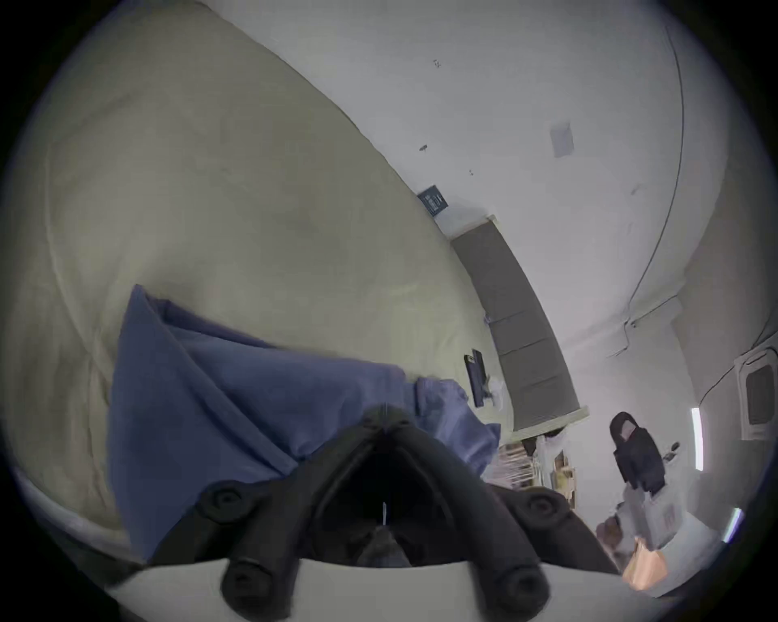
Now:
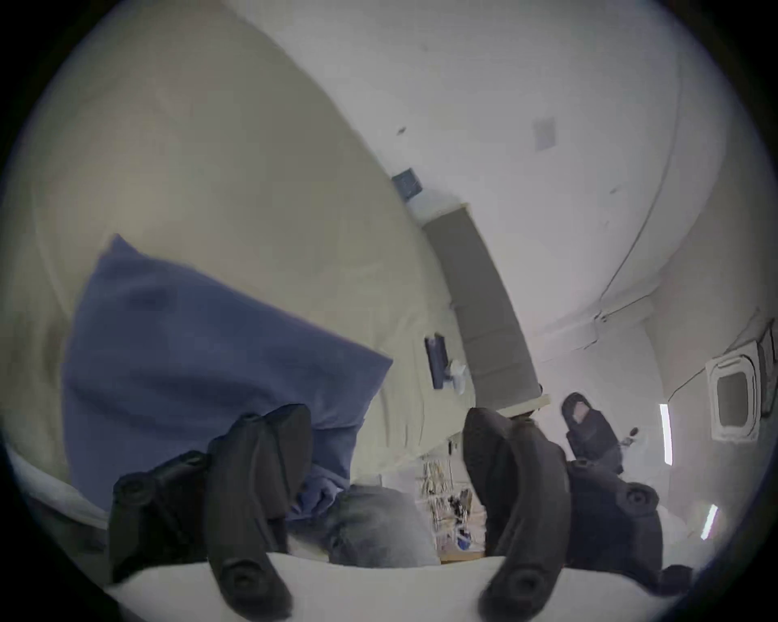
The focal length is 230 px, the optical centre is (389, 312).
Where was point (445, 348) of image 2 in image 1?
[483, 364]
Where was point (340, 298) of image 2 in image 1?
[385, 318]
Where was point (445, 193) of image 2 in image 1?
[471, 207]
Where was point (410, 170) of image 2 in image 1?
[434, 187]
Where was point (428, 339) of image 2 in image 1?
[467, 356]
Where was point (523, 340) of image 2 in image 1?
[559, 352]
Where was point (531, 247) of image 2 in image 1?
[559, 255]
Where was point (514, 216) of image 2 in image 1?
[540, 224]
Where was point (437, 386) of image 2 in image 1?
[477, 404]
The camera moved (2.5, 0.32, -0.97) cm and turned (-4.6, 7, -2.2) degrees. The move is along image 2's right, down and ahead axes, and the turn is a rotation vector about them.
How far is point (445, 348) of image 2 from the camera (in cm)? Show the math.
Match in image 1: (483, 364)
Lens distortion: small
With the camera's turn undone = (483, 364) rotated by (4.6, -7, 2.2) degrees = (449, 346)
Disparity in x = 449 - 445 = 4 px, too small to triangulate
Estimated depth ~ 78.9 cm
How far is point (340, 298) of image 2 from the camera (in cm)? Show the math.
Match in image 1: (385, 318)
Lens distortion: small
With the camera's turn undone = (385, 318) rotated by (4.6, -7, 2.2) degrees = (357, 299)
Disparity in x = 357 - 340 = 17 px
Pixels from centre = 357 - 389 = -32 px
Depth = (focal length * move right - pixels from centre * move ahead) / disparity = (230 * 2.5 - (-32) * (-0.97)) / 17 = (575 - 31.04) / 17 = 543.96 / 17 = 32.0 cm
